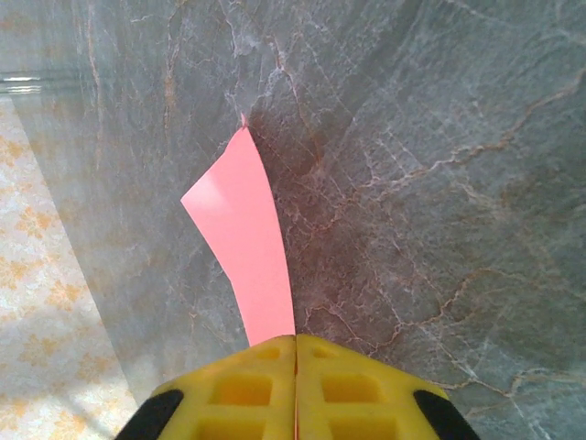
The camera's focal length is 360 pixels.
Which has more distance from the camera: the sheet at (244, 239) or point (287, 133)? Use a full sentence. Checking point (287, 133) against the sheet at (244, 239), the farther from the camera turns out to be the sheet at (244, 239).
